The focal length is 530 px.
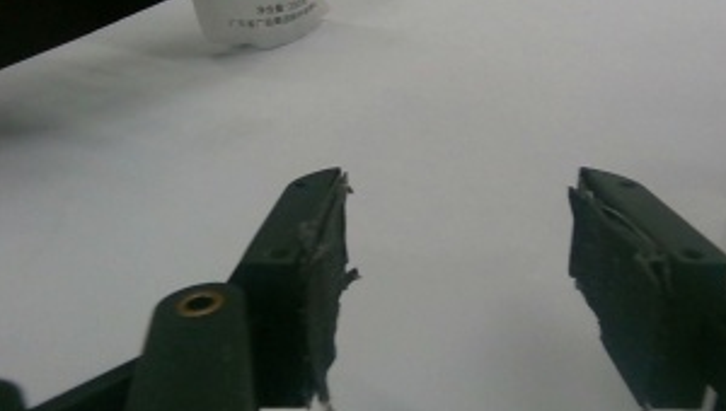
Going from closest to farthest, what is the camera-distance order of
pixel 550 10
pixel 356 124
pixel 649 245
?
1. pixel 649 245
2. pixel 356 124
3. pixel 550 10

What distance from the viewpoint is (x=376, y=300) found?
18.8 centimetres

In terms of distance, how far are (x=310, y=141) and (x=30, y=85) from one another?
0.223 meters

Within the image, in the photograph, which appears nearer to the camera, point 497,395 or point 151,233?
point 497,395

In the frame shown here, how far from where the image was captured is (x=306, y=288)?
75 millimetres

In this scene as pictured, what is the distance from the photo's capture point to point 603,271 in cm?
8.5

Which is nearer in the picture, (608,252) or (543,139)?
(608,252)

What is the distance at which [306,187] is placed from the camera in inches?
3.84

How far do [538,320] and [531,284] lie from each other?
15 millimetres

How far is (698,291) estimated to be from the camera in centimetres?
6.7

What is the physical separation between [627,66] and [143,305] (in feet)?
0.875

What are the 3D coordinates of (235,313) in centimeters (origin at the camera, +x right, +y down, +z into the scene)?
(-1.6, 1.3, 6.9)

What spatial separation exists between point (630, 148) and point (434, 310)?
12.4cm

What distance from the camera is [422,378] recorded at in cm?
16.3

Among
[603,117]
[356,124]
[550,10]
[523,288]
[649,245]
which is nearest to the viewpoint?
[649,245]

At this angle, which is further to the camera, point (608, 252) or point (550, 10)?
point (550, 10)

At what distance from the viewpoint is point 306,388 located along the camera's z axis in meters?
0.077

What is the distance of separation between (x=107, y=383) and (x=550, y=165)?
200mm

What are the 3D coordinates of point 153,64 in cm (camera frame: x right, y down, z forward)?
(-14.2, -9.7, 37.0)

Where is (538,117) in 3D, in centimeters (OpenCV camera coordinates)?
(8.9, -4.5, 25.7)

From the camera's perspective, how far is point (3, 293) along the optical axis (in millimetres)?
222

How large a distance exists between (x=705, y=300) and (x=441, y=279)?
0.126m

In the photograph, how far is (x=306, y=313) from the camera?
2.95 inches
